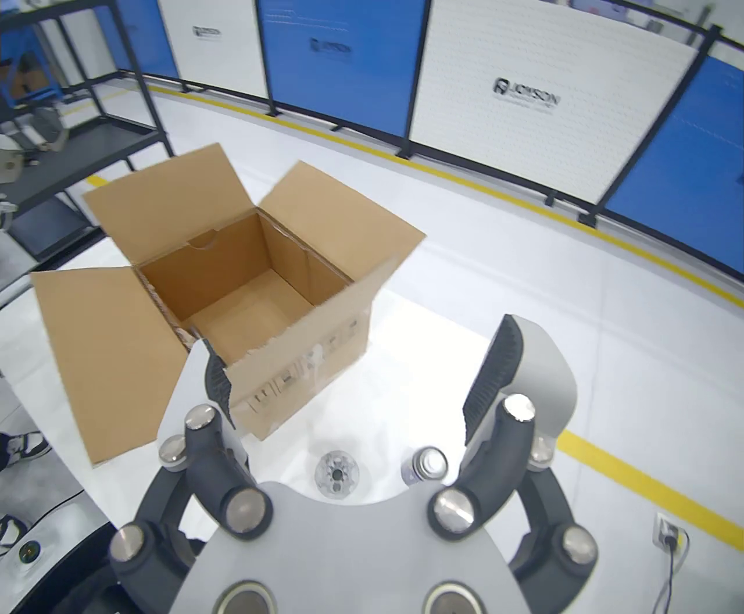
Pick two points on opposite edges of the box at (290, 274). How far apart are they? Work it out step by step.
Real size ≈ 45.7 cm
Edge pixels: (54, 351), (420, 232)
Size in pixels = √((420 - 54)² + (351 - 232)²) = 385 px
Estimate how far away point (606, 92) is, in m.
1.433
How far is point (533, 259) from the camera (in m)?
1.639
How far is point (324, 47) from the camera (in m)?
2.083
